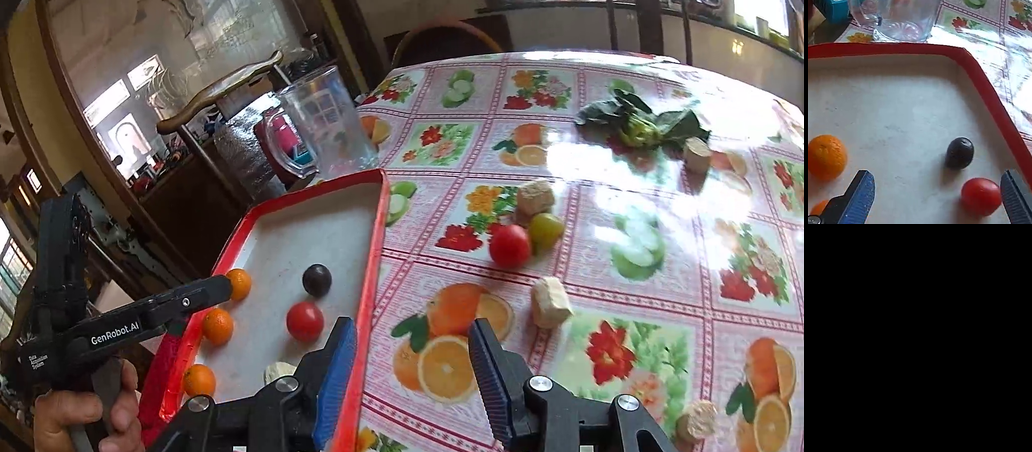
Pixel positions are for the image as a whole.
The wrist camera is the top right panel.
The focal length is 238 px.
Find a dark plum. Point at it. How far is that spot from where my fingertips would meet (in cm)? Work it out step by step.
Where the fingertips would meet: at (936, 174), depth ≈ 13.1 cm
Dark plum: at (959, 153), depth ≈ 19.8 cm
Forward = object depth - fingertip depth = 19.8 - 13.1 = 6.7 cm
Right of the fingertips ≈ 1.9 cm
Down from the fingertips ≈ 0.0 cm
Distance = √(forward² + right² + down²) = √(6.7² + 1.9² + 0.0²) = 7.0 cm
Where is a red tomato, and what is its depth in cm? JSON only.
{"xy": [980, 197], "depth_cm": 17.1}
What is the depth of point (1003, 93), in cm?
30.3
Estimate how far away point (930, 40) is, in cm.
34.0
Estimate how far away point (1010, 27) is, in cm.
42.2
